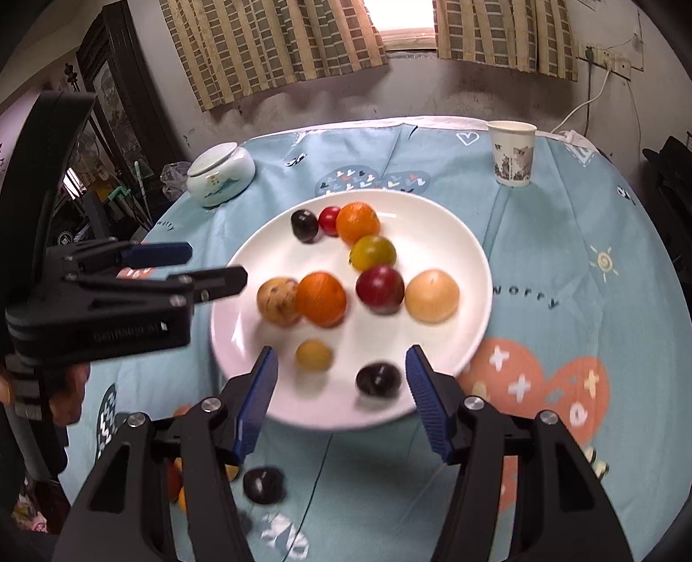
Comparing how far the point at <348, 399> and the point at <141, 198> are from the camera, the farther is the point at <141, 198>.
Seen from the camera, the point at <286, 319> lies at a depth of 223 mm.
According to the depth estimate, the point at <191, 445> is 52 mm from the camera.
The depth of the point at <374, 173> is 381 mm.
